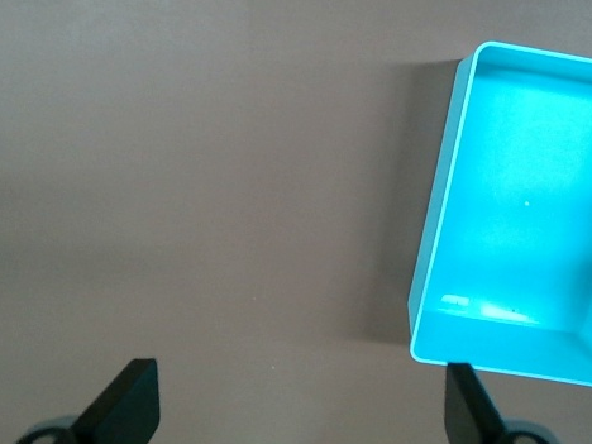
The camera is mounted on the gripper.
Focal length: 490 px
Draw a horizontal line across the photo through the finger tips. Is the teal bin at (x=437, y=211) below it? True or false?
False.

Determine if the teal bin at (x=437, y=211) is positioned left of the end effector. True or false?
False.

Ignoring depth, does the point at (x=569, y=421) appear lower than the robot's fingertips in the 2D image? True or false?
True.

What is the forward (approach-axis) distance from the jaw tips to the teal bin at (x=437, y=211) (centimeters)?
30.4cm.

